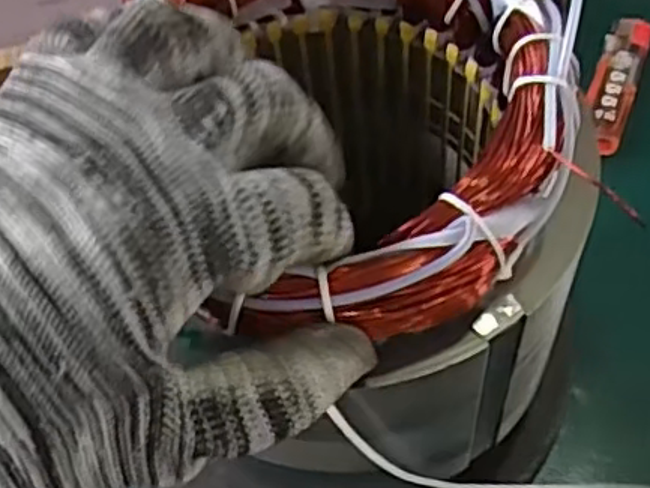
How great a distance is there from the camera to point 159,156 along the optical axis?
0.601 ft

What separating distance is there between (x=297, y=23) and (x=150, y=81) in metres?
0.11

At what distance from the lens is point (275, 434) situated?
0.20 metres

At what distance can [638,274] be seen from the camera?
40.7cm

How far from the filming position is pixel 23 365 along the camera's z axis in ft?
0.56

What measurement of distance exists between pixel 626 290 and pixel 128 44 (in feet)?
0.95

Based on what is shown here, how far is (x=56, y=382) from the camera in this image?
17.2 cm

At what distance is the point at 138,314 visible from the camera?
175 millimetres

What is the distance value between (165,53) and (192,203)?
3.8cm

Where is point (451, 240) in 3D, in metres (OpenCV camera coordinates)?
(0.031, 0.000, 0.209)

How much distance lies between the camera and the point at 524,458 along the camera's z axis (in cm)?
34.0

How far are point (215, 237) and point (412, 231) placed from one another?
0.183 feet

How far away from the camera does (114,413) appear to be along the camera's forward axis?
179 mm

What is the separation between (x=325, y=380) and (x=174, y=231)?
53 millimetres

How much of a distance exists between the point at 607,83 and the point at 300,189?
30.3 centimetres

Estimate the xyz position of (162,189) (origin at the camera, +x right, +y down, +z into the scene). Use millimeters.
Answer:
(-33, -11, 179)

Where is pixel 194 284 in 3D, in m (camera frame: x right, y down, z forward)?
(-0.027, 0.009, 0.179)

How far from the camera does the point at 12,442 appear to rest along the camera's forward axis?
0.567 ft
